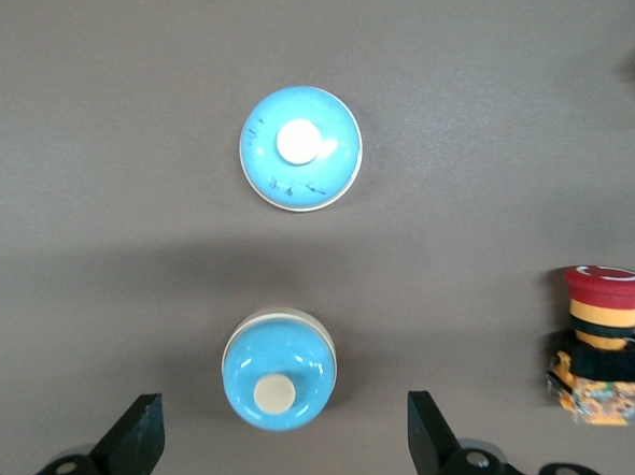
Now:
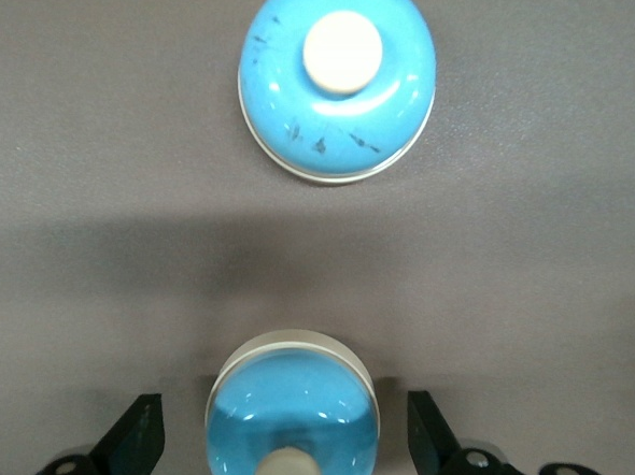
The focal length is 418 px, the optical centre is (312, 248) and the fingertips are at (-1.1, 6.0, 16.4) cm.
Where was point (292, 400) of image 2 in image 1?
[278, 349]
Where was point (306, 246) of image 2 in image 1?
[284, 252]
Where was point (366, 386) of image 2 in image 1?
[326, 342]
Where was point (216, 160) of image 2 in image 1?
[226, 197]
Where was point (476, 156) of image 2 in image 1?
[394, 191]
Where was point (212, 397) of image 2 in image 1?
[227, 349]
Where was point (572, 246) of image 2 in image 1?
[459, 248]
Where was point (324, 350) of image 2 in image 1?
[299, 319]
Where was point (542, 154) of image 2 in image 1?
[437, 189]
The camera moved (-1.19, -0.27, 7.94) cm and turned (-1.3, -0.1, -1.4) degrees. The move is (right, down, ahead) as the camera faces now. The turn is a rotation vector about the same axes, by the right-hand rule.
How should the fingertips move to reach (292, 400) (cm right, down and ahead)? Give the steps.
In image 1: (278, 349)
Lens distortion: small
Without the rotation = (278, 349) rotated by (1.3, 0.1, 1.4) degrees = (277, 338)
Disparity in y = 338 - 400 = -62 px
Pixels from centre = 338 - 248 = 90 px
Depth = (focal length * move down - pixels from centre * move ahead) / disparity = (418 * (-0.27) - 90 * 7.94) / (-62) = (-112.86 - 714.6) / (-62) = -827.46 / (-62) = 13.3 cm
Right of the camera = (x - centre x) * depth / focal length = (292 - 312) * 13.3 / 418 = -0.6 cm
Down from the camera = (y - centre y) * depth / focal length = (400 - 248) * 13.3 / 418 = 4.8 cm
Offset = (right, down, depth) - fingertips = (-0.6, 4.8, 13.3) - (-1.1, 6.0, 16.4) = (0.5, -1.2, -3.1) cm
Between the fingers? maybe
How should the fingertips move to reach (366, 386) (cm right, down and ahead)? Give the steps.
In image 1: (326, 342)
Lens distortion: small
Without the rotation = (326, 342) rotated by (1.3, 0.1, 1.4) degrees = (324, 332)
Disparity in y = 332 - 386 = -54 px
Pixels from centre = 332 - 248 = 84 px
Depth = (focal length * move down - pixels from centre * move ahead) / disparity = (418 * (-0.27) - 84 * 7.94) / (-54) = (-112.86 - 666.96) / (-54) = -779.82 / (-54) = 14.4 cm
Right of the camera = (x - centre x) * depth / focal length = (366 - 312) * 14.4 / 418 = 1.9 cm
Down from the camera = (y - centre y) * depth / focal length = (386 - 248) * 14.4 / 418 = 4.8 cm
Offset = (right, down, depth) - fingertips = (1.9, 4.8, 14.4) - (-1.1, 6.0, 16.4) = (3.0, -1.2, -2.0) cm
Between the fingers? maybe
